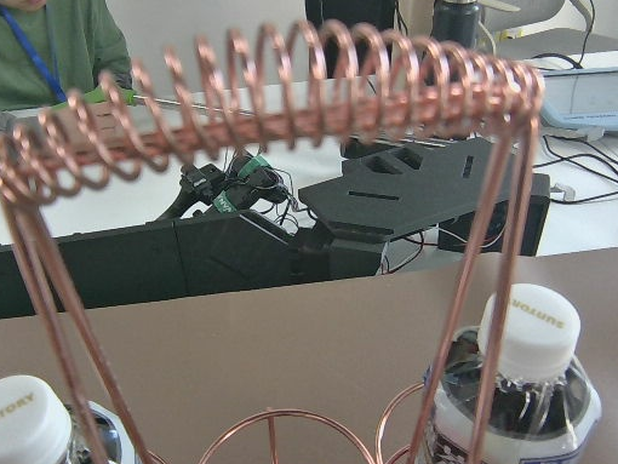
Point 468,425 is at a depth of 20.4 centimetres.
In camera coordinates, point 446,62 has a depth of 9.6 centimetres.
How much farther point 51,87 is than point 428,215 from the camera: 64.5 centimetres.
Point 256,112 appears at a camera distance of 9.1 centimetres.
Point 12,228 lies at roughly 9.0 centimetres from the camera.
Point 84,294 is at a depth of 53.4 centimetres.
